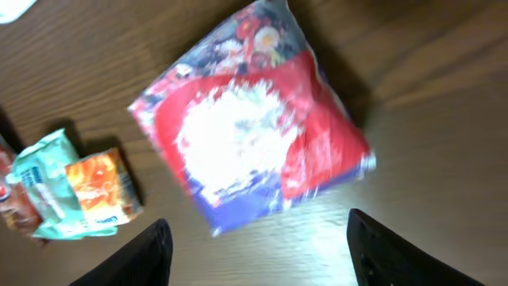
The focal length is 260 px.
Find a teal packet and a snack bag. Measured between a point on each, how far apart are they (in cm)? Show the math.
Teal packet: at (40, 164), depth ≈ 25.6 cm
Snack bag: at (98, 175), depth ≈ 24.8 cm
Gap in the image plane ≈ 6.4 cm
Depth gap = 25.6 - 24.8 = 0.8 cm
Straight-line distance = √(gap in the image plane² + depth gap²) = √(6.4² + 0.8²) = 6.4 cm
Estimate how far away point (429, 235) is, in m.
0.208
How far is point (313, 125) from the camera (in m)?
0.143
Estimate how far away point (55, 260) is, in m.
0.354
